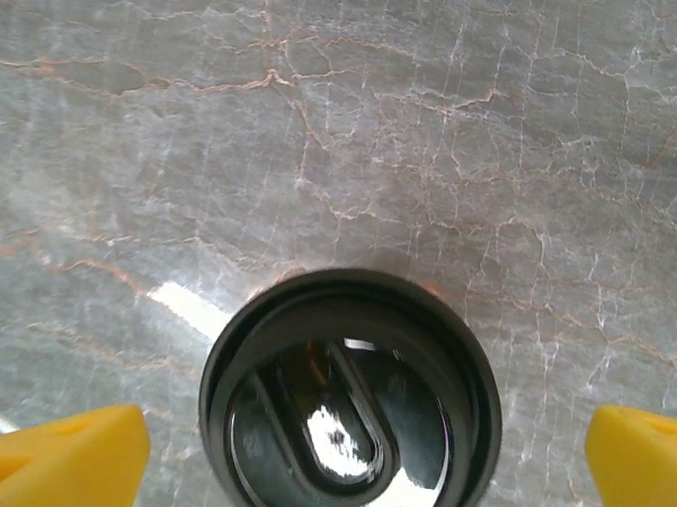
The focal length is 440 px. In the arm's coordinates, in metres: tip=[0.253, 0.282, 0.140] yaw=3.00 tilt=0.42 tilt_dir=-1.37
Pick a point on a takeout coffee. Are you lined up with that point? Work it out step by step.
Takeout coffee: at (349, 412)
Where the gripper would land: (378, 392)
Gap right in the image ≈ -0.007 m
Gap up in the image ≈ -0.007 m
Image right, in the arm's axes = (cos(yaw), sin(yaw)) = (cos(3.00), sin(3.00)) = (-0.990, 0.141)
Image up, in the arm's axes = (-sin(yaw), cos(yaw)) = (-0.141, -0.990)
Move = gap right · image right + gap up · image up = -0.007 · (-0.990, 0.141) + (-0.007) · (-0.141, -0.990) = (0.008, 0.006) m
New position = tip + move = (0.253, 0.282) + (0.008, 0.006) = (0.261, 0.288) m
Length of the move = √(0.008² + 0.006²) = 0.010 m
Lined up (within 0.02 m)? 0.010 < 0.02, so yes
